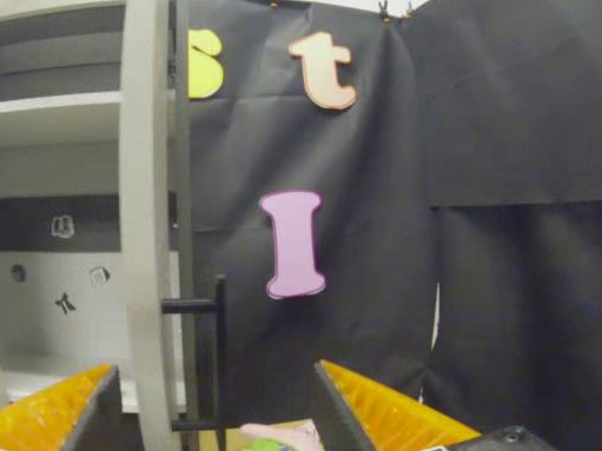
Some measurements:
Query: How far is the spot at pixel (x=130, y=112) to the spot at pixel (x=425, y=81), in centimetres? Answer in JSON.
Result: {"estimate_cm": 117}
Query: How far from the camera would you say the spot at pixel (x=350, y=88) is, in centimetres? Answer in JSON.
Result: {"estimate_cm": 107}
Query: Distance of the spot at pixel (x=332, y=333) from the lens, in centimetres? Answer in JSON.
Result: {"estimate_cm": 108}
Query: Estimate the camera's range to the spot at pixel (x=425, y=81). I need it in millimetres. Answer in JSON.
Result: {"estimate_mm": 1099}
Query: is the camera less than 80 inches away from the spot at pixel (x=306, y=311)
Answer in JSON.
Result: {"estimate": true}
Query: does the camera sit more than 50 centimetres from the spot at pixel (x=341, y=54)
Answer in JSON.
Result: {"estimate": true}
